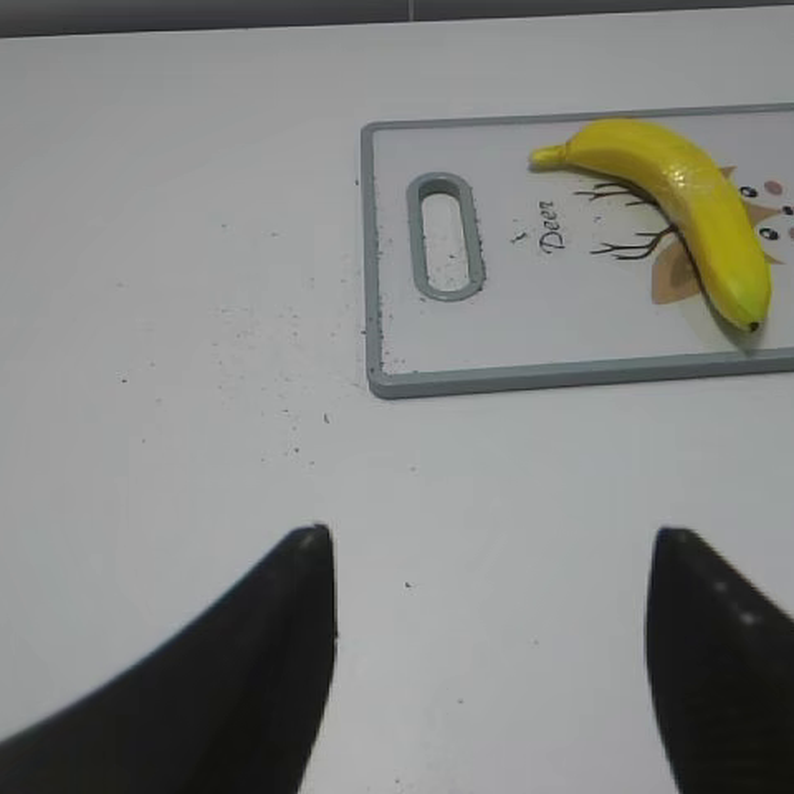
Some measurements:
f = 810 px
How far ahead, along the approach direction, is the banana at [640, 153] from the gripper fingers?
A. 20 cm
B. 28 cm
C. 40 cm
C.
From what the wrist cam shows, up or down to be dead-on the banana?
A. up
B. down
A.
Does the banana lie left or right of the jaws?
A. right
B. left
A.
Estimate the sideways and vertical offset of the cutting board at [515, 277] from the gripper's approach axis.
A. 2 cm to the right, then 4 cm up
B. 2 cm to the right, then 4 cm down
B.
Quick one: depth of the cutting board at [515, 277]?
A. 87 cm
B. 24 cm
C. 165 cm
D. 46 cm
D.
